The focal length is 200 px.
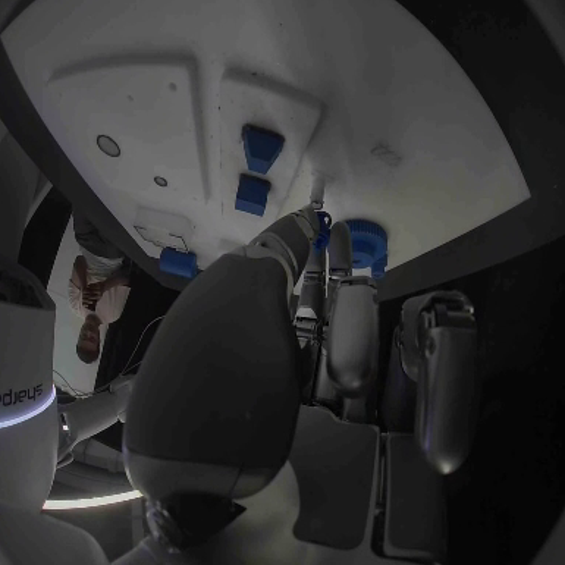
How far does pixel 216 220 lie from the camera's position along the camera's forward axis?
208 millimetres

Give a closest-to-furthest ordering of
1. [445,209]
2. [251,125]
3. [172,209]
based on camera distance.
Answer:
1. [251,125]
2. [445,209]
3. [172,209]

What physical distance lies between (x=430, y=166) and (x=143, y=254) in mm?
496

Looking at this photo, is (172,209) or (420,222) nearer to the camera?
(420,222)

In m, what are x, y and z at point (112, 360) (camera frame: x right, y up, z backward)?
(-1.352, -0.494, -1.182)

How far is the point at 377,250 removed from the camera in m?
0.18

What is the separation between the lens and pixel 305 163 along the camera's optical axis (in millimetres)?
126

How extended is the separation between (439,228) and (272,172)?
153mm

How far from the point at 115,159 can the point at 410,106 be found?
208mm

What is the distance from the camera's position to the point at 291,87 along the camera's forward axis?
82 mm

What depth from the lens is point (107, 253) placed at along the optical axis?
101.9 cm

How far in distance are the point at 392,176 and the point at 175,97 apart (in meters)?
0.14

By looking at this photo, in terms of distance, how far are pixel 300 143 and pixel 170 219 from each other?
17.2 cm

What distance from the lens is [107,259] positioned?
106.2 cm

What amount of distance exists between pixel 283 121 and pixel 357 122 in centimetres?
4.1

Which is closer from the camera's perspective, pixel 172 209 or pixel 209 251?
pixel 172 209

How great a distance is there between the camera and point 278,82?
81 millimetres

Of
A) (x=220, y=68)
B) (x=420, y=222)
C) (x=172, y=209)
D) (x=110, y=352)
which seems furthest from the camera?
(x=110, y=352)

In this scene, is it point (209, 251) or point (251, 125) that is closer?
point (251, 125)

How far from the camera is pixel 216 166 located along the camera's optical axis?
0.451 feet

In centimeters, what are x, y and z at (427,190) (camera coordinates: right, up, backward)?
(10.6, 5.4, -11.8)

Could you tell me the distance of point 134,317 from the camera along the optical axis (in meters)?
1.29

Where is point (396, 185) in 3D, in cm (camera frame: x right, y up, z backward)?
(8.2, 5.6, -12.3)
